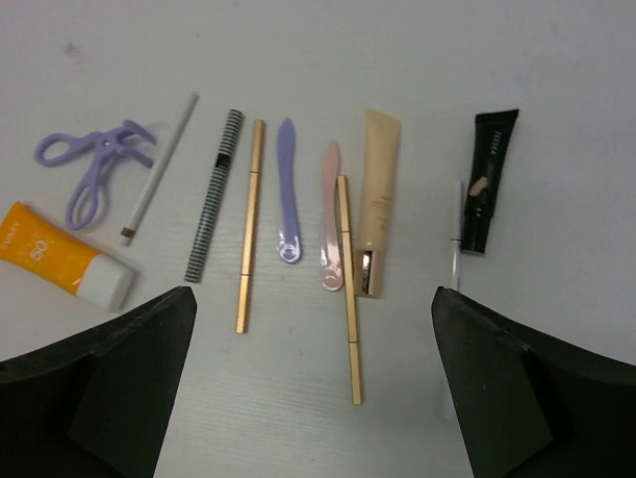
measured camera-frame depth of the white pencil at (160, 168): 301 mm.
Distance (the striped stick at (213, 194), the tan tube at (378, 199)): 116 mm.
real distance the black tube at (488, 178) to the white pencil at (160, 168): 228 mm.
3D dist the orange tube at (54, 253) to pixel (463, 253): 284 mm.
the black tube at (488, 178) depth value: 259 mm.
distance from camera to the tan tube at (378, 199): 267 mm.
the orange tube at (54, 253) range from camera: 286 mm.
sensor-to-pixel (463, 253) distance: 271 mm.
